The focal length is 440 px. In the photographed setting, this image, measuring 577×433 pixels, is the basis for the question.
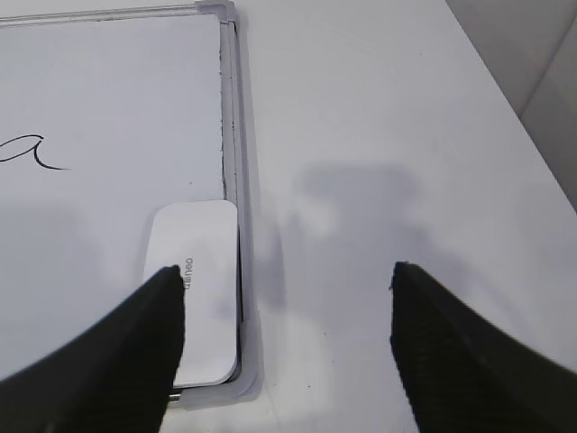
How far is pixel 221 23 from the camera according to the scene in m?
0.53

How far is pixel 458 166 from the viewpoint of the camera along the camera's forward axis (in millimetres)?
407

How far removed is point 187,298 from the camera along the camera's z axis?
0.28m

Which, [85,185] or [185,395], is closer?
[185,395]

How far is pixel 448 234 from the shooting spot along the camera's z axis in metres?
0.36

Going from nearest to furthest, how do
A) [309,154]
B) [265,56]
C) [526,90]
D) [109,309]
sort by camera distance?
[109,309] < [309,154] < [265,56] < [526,90]

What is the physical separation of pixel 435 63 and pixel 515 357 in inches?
18.80

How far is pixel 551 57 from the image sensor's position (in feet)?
2.05

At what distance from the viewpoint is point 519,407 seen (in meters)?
0.06

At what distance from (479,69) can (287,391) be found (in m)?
0.40

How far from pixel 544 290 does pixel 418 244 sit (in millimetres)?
95

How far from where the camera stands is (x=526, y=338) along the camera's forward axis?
313 mm

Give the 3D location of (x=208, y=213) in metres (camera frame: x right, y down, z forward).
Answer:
(-0.061, 0.010, 0.328)

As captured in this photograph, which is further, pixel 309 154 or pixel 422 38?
pixel 422 38

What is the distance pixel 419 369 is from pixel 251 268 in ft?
0.82

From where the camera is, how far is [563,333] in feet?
1.03

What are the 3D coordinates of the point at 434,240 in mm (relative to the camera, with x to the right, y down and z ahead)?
(117, 33, 360)
